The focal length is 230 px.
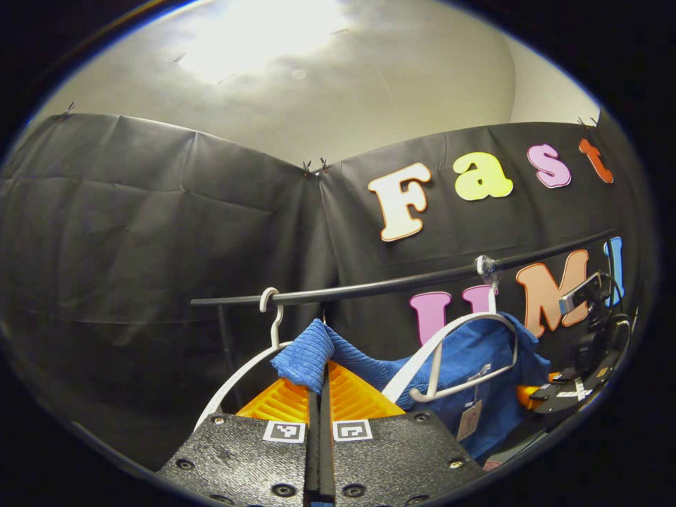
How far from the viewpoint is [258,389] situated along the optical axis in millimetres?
508

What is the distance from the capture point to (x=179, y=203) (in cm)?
47.7

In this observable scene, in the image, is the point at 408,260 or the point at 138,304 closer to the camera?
the point at 138,304

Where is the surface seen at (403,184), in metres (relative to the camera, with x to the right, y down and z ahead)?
(0.268, -0.313, 0.838)

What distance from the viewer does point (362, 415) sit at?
0.073 meters

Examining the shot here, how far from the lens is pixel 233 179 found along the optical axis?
2.143 ft

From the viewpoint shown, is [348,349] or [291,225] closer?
[348,349]

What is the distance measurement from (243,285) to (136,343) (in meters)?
0.342

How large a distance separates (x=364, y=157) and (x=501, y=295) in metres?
0.855

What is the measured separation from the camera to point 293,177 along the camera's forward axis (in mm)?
931

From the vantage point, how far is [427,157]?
0.795m

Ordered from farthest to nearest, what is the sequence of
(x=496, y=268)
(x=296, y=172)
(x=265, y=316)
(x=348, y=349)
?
(x=296, y=172)
(x=265, y=316)
(x=496, y=268)
(x=348, y=349)

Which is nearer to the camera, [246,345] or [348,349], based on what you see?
[348,349]

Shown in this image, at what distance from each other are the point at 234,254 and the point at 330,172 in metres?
0.699

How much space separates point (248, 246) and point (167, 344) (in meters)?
0.392

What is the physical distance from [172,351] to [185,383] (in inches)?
3.66

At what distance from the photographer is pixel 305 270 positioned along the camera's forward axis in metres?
0.802

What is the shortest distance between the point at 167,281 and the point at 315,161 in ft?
3.307

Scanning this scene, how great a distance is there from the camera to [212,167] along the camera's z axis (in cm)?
59.4

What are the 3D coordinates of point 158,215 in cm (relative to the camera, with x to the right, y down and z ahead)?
(-43.9, -11.0, 41.7)

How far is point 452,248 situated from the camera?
700 millimetres

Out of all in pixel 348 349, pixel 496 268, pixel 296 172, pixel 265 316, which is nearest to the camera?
pixel 348 349

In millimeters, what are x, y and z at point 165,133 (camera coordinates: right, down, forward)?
(-536, -442, 456)
